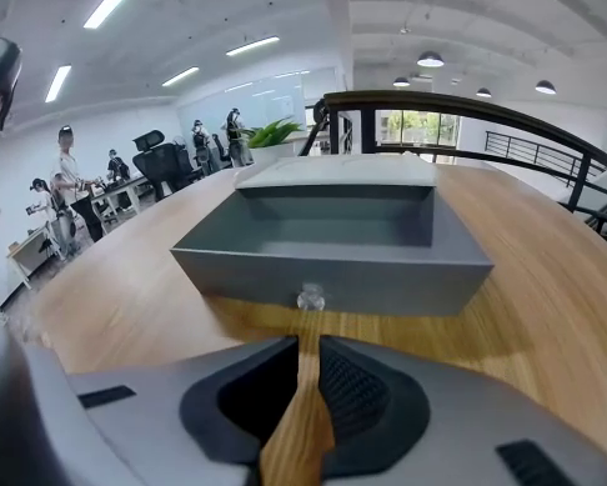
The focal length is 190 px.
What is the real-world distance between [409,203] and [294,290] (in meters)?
0.178

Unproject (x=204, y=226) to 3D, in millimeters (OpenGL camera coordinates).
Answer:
(-96, 16, -171)

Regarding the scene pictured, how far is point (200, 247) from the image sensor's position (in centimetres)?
16.5

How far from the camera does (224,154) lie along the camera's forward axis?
486.5 centimetres

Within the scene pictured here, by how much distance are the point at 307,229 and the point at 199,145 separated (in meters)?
5.664

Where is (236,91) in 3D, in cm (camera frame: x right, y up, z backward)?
(-178.4, 402.0, -409.1)

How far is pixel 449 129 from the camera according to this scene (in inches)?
161.74

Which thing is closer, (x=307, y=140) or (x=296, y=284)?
(x=296, y=284)

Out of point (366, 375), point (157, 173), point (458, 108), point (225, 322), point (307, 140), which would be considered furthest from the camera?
point (157, 173)

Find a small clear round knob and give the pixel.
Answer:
[307,296]

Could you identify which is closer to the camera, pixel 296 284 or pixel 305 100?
pixel 296 284

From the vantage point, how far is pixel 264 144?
37.6 cm

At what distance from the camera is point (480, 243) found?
19.7 cm

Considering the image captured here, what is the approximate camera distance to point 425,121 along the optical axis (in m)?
4.424

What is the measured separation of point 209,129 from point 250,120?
1285 mm

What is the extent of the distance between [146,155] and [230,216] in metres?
2.150

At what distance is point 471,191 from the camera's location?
34.0 cm

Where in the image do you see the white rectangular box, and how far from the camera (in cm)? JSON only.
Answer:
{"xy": [336, 174], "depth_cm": 22.2}

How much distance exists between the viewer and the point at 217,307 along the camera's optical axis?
0.162 m
